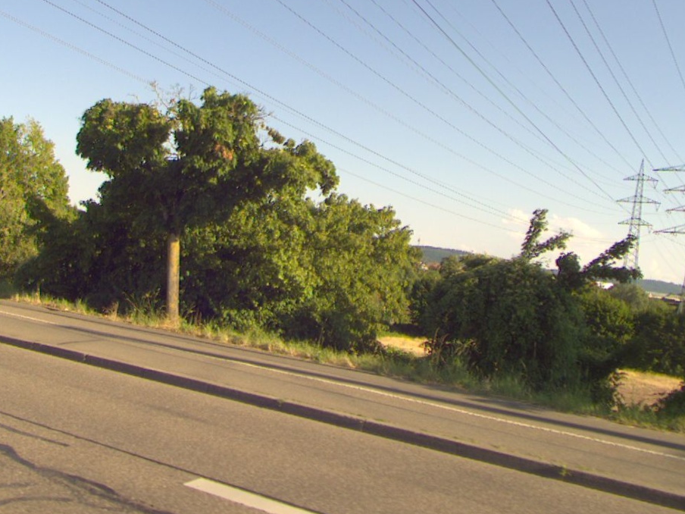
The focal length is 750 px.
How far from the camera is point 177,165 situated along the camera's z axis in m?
13.4

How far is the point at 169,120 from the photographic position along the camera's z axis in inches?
488

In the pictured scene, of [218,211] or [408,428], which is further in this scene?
[218,211]

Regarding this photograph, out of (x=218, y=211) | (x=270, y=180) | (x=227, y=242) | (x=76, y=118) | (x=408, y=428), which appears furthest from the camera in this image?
(x=227, y=242)

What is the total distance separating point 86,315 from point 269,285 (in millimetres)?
3590

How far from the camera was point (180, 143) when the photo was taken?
1284cm

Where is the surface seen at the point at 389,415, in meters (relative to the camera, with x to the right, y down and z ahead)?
(0.51, 1.72, 8.53)

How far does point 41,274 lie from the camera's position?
58.1ft

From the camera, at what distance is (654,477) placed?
7.36m

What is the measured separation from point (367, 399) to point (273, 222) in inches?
240

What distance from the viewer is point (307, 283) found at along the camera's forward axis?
1490cm

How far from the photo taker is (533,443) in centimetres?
810

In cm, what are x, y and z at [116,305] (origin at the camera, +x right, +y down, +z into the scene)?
(-531, 110, 1700)

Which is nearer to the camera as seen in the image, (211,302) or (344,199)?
(211,302)

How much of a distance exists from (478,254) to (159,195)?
6.51 m

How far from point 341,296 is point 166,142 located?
7416 mm

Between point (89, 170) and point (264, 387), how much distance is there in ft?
23.7

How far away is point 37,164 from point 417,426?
51.6m

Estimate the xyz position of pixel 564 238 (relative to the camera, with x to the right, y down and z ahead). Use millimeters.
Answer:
(4120, -335, 14736)

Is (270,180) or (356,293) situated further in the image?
(356,293)

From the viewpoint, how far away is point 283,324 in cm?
1569

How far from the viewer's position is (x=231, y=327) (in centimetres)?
1543

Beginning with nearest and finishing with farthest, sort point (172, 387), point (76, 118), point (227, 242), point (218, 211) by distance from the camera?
point (172, 387) → point (218, 211) → point (76, 118) → point (227, 242)
